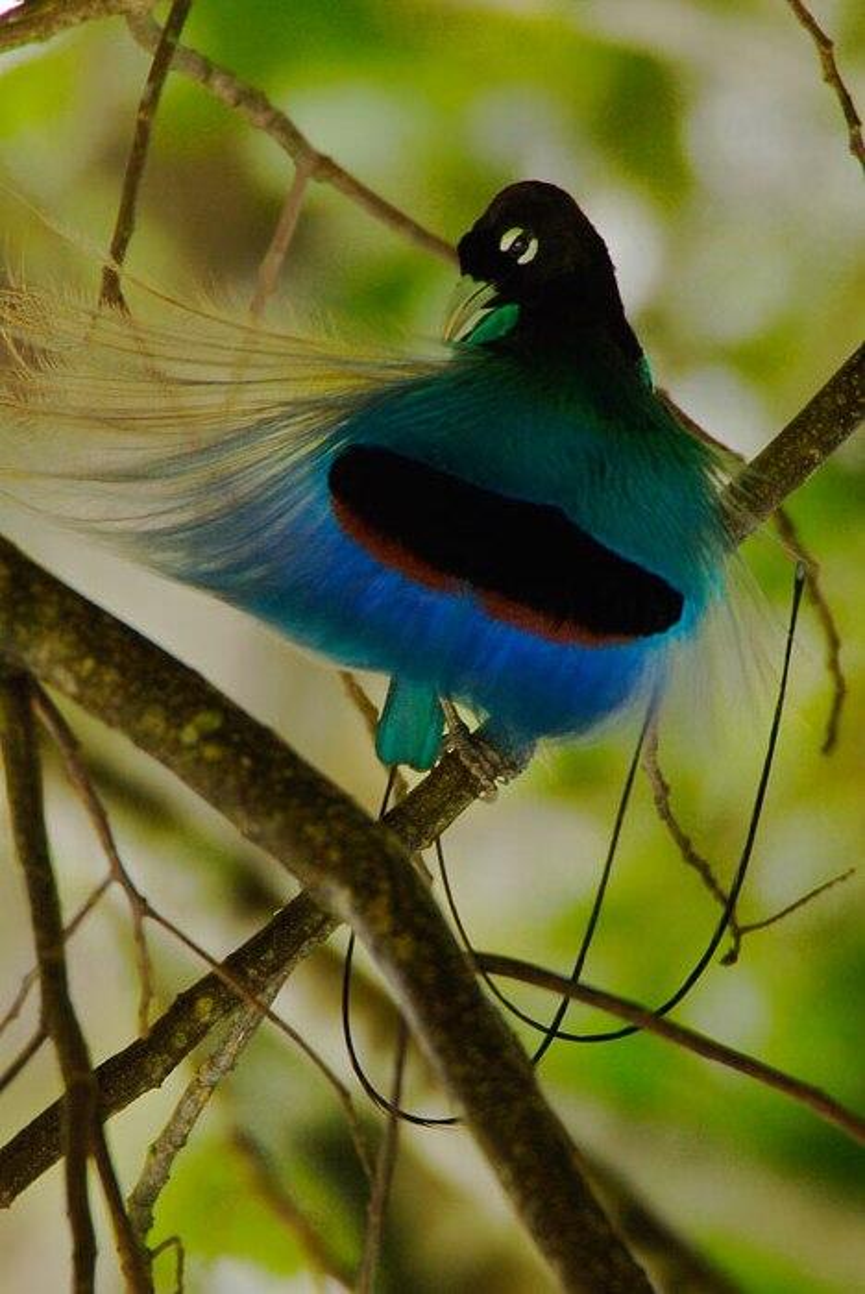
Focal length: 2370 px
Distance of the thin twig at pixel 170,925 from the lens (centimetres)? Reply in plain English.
From where the picture was taken, the thin twig at pixel 170,925 is about 77.2 cm away.

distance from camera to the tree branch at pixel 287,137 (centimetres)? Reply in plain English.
Measured from the camera, the tree branch at pixel 287,137 is 99.9 cm away.

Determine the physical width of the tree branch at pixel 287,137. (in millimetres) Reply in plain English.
The estimated width of the tree branch at pixel 287,137 is 10 mm.

